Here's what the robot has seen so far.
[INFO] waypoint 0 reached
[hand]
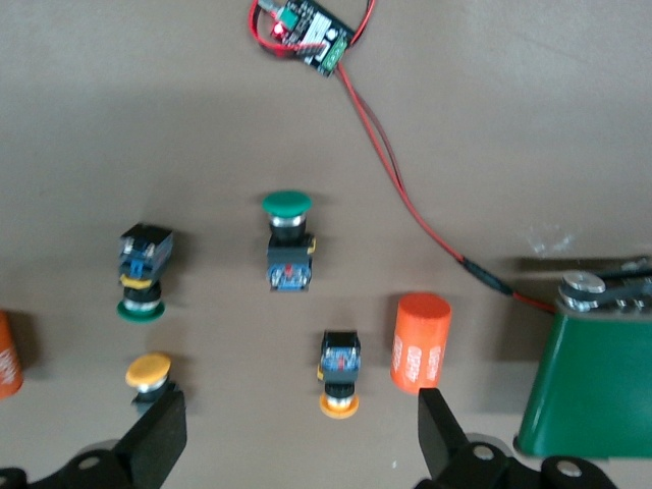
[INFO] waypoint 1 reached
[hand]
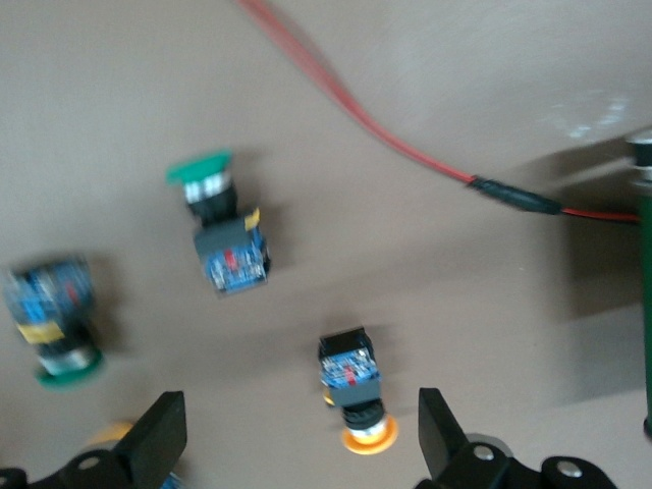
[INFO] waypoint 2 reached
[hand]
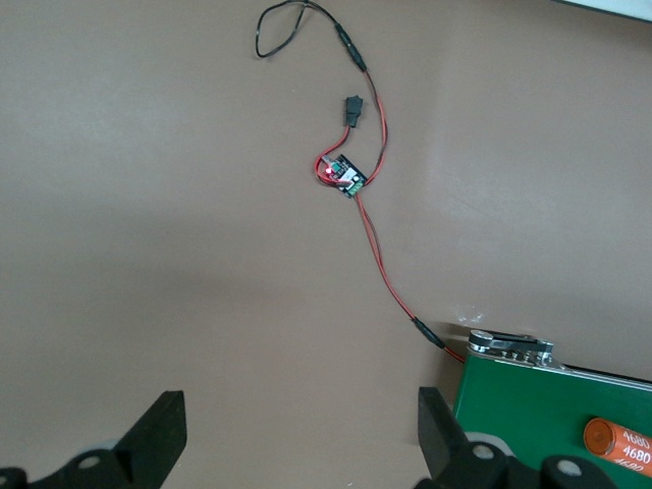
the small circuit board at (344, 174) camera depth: 0.52 m
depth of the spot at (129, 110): 0.51 m
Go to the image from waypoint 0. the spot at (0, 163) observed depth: 0.31 m
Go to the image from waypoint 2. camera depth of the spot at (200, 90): 0.51 m
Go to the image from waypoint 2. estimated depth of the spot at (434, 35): 0.50 m
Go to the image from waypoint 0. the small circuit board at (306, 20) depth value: 0.26 m
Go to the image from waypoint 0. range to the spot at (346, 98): 0.29 m
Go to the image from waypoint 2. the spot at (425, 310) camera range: 0.55 m
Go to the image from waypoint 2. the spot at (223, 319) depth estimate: 0.55 m
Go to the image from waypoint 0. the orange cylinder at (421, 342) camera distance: 0.33 m
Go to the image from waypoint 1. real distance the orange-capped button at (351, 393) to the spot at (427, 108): 0.18 m
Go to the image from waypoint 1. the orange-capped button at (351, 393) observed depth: 0.26 m
